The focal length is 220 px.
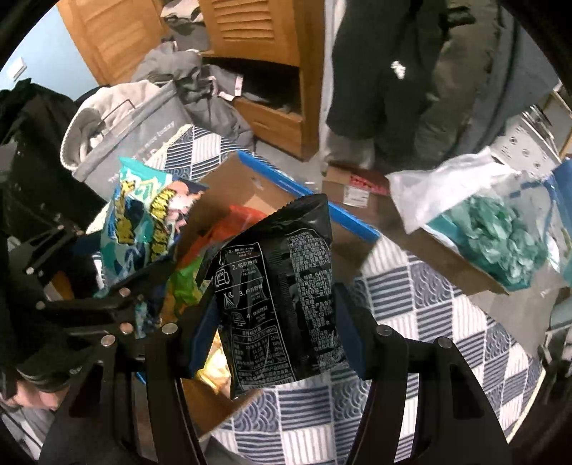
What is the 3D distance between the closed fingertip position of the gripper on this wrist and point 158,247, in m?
0.093

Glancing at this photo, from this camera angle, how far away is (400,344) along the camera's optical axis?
6.4cm

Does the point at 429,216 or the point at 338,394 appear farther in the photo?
the point at 429,216

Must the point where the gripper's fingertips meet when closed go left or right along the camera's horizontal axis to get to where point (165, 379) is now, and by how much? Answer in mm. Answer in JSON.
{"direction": "left", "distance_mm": 36}

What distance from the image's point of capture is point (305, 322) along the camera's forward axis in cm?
11.0

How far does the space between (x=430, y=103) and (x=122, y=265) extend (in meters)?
0.485

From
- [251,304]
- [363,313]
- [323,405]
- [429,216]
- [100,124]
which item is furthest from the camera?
[100,124]

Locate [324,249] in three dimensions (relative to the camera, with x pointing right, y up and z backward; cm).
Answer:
(2.6, -1.0, -11.7)

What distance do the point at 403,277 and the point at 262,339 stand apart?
0.862 feet

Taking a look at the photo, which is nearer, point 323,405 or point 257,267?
point 257,267

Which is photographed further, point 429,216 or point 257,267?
point 429,216

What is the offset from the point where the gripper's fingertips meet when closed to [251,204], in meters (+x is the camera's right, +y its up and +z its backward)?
(-0.046, 0.084, -0.256)

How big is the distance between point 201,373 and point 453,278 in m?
0.583

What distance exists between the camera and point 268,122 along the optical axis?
2.569 ft

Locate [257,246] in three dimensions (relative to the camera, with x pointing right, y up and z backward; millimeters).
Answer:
(-10, -8, -115)

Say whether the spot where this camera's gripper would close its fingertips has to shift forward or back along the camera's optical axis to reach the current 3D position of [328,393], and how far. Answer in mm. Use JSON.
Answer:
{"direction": "forward", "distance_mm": 106}

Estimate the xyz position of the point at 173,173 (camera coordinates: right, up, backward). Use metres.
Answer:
(-0.234, 0.131, -0.451)

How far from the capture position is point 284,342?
10.7 cm

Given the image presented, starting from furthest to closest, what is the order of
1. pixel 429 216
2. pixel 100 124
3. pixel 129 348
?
pixel 100 124
pixel 429 216
pixel 129 348

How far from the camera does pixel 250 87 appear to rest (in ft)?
2.615

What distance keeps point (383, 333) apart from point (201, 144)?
51.6 centimetres

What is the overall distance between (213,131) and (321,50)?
0.491 meters

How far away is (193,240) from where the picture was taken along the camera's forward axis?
0.319 metres

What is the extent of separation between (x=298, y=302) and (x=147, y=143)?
1.826 feet

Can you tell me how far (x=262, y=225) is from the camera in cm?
12.1

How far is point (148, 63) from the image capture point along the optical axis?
0.530 meters

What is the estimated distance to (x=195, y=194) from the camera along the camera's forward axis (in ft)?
0.482
